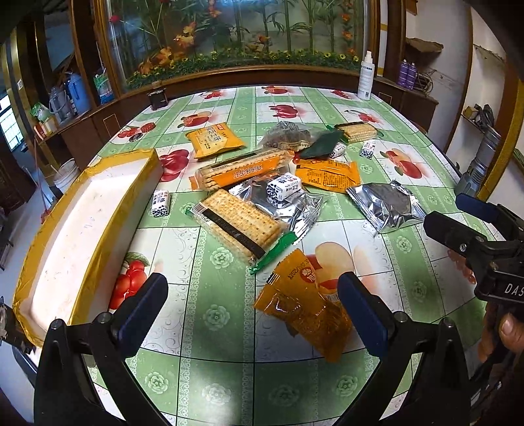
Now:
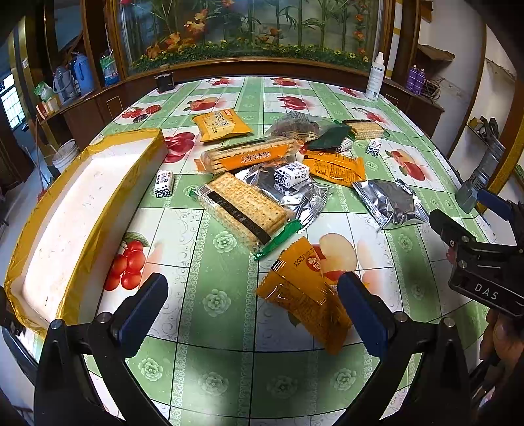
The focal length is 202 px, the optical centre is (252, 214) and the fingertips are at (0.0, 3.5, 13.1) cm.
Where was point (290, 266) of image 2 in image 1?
[285, 279]
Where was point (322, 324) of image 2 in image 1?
[320, 334]
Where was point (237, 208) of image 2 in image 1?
[231, 225]
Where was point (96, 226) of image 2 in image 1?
[98, 249]
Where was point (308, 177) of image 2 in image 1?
[300, 187]
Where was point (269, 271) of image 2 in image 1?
[265, 284]
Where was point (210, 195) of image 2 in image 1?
[205, 212]
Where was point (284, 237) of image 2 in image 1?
[279, 249]
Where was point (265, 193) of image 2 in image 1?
[258, 207]
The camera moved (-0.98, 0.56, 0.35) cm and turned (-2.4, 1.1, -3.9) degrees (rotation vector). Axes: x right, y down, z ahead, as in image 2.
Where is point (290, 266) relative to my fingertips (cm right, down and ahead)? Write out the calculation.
In image 1: (285, 279)
Lens distortion: too large to triangulate
Estimated depth ≈ 14.6 cm
Right of the camera ≈ 2.9 cm
Down from the camera ≈ 3.9 cm
From the fingertips = (right, down, depth) − fingertips = (2.9, 3.9, 14.6) − (0.0, 3.5, 13.1) = (2.9, 0.4, 1.5) cm
Between the fingers? maybe
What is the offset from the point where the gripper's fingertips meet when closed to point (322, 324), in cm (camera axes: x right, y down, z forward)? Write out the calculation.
In image 1: (320, 334)
Lens distortion: significant, but it mostly cancels in the depth
With the camera's turn undone = (320, 334) rotated by (2.4, -1.1, 3.9) degrees = (306, 326)
Parallax in x = 306 − 322 = -16 px
Pixels from centre = 306 − 252 = 54 px
Depth = (focal length × move right − pixels from centre × move ahead) ÷ parallax = (202 × (-0.98) − 54 × 0.35) ÷ (-16) = (-197.96 − 18.9) ÷ (-16) = -216.86 ÷ (-16) = 13.6 cm
Right of the camera ≈ 5.6 cm
Down from the camera ≈ 8.7 cm
From the fingertips = (right, down, depth) − fingertips = (5.6, 8.7, 13.6) − (0.0, 3.5, 13.1) = (5.6, 5.2, 0.5) cm
Between the fingers? no
